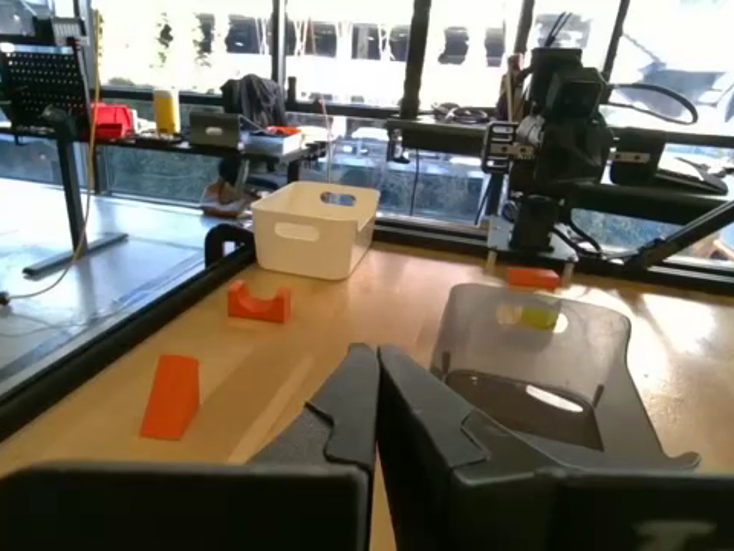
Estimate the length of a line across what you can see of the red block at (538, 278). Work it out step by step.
Real span ≈ 6.8 cm
Edge pixels: (506, 275), (558, 280)
Span in the image = √((558 − 506)² + (280 − 275)²) = 52 px
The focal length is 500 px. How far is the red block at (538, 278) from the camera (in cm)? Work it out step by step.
Depth = focal length × real span ÷ span in the image = 500 × 6.8 ÷ 52 = 65.4 cm
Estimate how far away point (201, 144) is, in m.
2.272
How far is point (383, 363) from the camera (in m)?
0.093
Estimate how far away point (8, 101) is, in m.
2.451
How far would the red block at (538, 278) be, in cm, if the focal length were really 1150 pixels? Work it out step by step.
Depth = focal length × real span ÷ span in the image = 1150 × 6.8 ÷ 52 = 150.4 cm
